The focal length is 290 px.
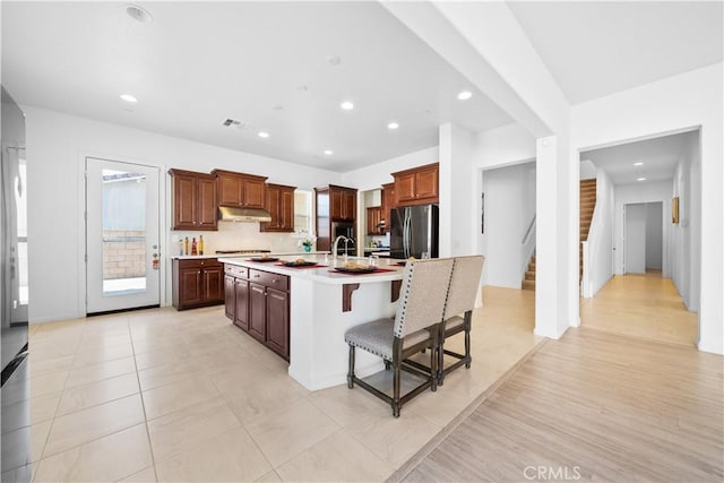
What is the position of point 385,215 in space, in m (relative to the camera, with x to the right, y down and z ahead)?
(0.50, -0.56, 6.16)

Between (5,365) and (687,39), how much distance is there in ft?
15.0

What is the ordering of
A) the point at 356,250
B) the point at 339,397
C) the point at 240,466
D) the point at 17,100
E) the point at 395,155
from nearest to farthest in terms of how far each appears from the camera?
the point at 240,466 → the point at 339,397 → the point at 17,100 → the point at 395,155 → the point at 356,250

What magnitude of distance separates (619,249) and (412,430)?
1009 centimetres

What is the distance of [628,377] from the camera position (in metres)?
2.29

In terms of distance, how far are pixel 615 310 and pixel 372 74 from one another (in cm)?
490

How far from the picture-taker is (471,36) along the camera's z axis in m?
1.69

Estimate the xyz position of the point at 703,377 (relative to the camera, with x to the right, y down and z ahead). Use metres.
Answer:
(2.71, 1.08, 2.28)

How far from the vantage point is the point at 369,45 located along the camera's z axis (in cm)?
247

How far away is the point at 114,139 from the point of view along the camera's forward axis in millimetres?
4273

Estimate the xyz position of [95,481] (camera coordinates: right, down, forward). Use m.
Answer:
(-1.22, 1.10, 1.32)

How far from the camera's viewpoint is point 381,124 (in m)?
4.25

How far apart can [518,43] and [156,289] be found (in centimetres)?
562

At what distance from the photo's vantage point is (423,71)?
287cm

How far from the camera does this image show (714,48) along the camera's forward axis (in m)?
2.54

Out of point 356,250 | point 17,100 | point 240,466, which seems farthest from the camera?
point 356,250

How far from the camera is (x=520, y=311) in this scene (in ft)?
14.2

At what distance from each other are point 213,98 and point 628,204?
10.8m

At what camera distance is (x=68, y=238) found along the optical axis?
3.94m

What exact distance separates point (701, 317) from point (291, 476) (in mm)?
3964

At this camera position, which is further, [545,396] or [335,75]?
[335,75]

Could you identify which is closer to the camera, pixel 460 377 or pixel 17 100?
pixel 460 377

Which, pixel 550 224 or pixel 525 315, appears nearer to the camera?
pixel 550 224
